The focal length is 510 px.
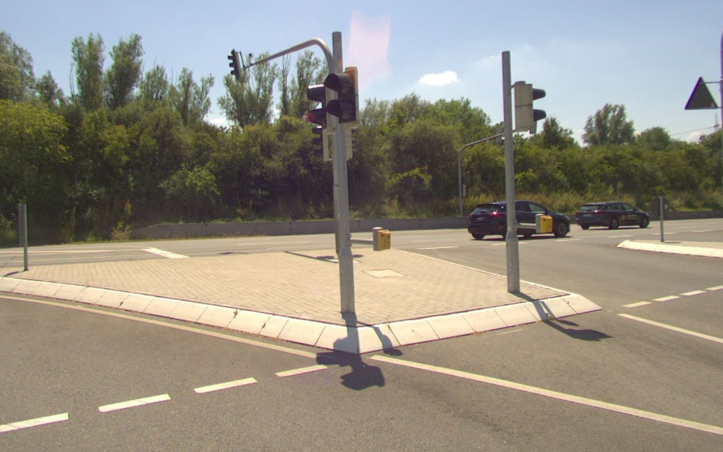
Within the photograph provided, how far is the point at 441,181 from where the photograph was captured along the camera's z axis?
44907 millimetres

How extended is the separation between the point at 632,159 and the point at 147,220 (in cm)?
4713

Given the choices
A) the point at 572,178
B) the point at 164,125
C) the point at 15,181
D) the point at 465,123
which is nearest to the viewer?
the point at 15,181

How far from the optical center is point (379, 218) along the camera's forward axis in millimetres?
35318

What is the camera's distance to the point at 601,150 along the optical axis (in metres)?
56.5

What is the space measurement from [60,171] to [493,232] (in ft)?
83.6

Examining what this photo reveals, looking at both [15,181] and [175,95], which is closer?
[15,181]

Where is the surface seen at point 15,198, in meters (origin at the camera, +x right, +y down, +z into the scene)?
(-18.35, -1.39, 25.52)

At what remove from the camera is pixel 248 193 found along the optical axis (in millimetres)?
32256

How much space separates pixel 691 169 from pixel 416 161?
122ft

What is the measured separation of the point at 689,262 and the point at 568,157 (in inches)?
1683

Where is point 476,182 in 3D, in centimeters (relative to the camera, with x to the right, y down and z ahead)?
(951, -356, 4442)

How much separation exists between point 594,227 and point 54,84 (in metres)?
38.7

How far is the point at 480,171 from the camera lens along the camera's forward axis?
46.0 m

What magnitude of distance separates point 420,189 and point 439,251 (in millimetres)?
25845

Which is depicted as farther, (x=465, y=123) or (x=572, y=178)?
(x=465, y=123)

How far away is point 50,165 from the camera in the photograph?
90.0 feet

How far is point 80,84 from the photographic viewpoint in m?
37.9

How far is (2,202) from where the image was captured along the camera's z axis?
988 inches

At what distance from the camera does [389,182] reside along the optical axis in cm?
3866

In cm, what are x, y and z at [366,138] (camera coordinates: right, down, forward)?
(34, -619, 3726)

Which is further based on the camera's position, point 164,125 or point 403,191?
point 403,191

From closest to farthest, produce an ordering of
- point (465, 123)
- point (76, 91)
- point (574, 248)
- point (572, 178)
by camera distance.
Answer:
1. point (574, 248)
2. point (76, 91)
3. point (572, 178)
4. point (465, 123)
